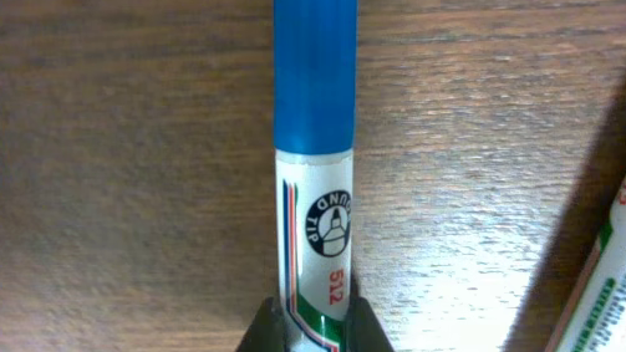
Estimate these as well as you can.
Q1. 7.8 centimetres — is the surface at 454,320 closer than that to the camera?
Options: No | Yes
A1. No

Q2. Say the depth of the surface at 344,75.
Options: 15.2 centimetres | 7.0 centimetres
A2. 7.0 centimetres

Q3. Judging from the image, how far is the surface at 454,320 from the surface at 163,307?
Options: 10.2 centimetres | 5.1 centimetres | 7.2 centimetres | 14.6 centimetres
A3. 7.2 centimetres

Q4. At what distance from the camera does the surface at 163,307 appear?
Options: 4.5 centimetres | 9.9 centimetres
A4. 9.9 centimetres

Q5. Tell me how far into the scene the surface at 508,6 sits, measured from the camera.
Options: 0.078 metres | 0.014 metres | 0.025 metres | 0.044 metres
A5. 0.078 metres

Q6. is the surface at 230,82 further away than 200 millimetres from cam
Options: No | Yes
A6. No

